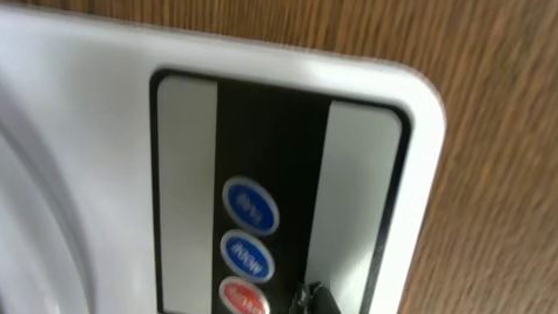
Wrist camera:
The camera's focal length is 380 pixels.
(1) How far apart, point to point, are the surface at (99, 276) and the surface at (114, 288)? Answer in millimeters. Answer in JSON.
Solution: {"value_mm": 5}
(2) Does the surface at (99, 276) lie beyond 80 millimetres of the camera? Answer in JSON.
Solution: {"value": true}
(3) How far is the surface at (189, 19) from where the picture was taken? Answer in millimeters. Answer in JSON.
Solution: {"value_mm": 101}
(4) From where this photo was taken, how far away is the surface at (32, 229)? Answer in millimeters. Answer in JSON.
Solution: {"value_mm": 98}
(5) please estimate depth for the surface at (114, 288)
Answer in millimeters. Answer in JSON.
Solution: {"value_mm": 108}
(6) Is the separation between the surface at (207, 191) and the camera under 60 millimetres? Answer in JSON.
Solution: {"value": false}
